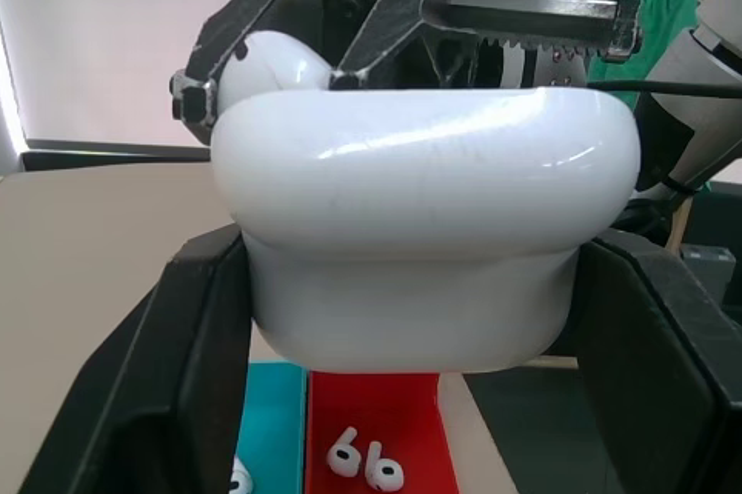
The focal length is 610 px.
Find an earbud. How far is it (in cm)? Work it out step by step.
Location: (344, 456)
Endpoints: (344, 431), (344, 476)
Size in pixels = 476 - 431 = 45 px
True size ≈ 2.3 cm
Depth = focal length × true size / size in pixels = 610 × 2.3 / 45 = 31.2 cm
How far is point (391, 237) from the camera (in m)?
0.075
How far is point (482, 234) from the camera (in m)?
0.075
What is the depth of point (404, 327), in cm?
9.1
